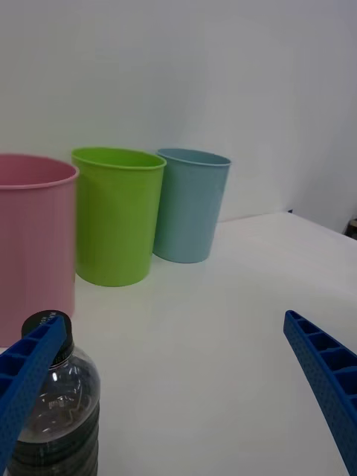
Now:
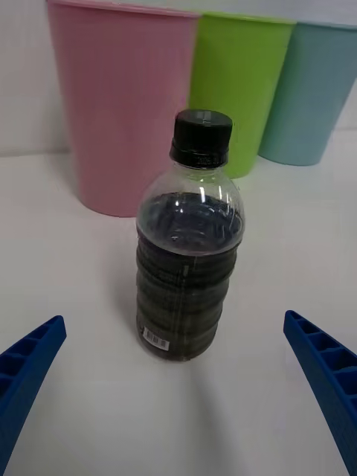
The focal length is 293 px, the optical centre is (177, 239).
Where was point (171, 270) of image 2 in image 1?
[28, 454]
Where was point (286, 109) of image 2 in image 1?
[172, 219]
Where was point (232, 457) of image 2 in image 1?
out of view
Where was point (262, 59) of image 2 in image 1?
[141, 193]
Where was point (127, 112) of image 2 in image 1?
[10, 260]
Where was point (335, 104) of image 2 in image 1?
[211, 214]
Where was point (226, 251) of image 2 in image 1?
[77, 427]
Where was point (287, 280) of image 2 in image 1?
[170, 395]
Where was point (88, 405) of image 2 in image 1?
out of view
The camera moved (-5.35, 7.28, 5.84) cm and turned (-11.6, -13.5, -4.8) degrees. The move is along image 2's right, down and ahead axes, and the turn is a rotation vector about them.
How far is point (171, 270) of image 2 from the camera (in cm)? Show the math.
Same point in image 1: (28, 454)
Lens distortion: small
With the camera's turn undone = (28, 454) rotated by (11.6, 13.5, 4.8) degrees = (106, 353)
Disparity in y = 353 - 270 = 83 px
Pixels from centre = 353 - 239 = 114 px
Depth = (focal length × move down - pixels from centre × move ahead) / disparity = (293 × 7.28 - 114 × 5.84) / 83 = (2133.04 - 665.76) / 83 = 1467.28 / 83 = 17.7 cm
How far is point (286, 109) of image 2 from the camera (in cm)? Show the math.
Same point in image 1: (172, 219)
Lens distortion: small
With the camera's turn undone = (172, 219) rotated by (11.6, 13.5, 4.8) degrees = (248, 159)
Disparity in y = 159 - 109 = 50 px
Pixels from centre = 159 - 239 = -80 px
Depth = (focal length × move down - pixels from centre × move ahead) / disparity = (293 × 7.28 - (-80) × 5.84) / 50 = (2133.04 - (-467.2)) / 50 = 2600.24 / 50 = 52.0 cm
